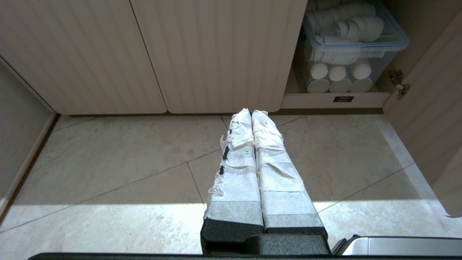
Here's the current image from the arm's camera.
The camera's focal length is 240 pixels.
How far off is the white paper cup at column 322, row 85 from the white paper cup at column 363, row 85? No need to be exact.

16 centimetres

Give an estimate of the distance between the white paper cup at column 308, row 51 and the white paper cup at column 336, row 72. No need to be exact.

13 centimetres

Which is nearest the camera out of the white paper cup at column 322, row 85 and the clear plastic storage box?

the clear plastic storage box

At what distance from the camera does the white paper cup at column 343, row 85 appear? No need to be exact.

88 centimetres

